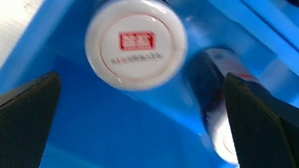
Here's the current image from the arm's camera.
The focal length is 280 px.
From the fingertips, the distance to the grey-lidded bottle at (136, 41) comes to 0.025 meters.
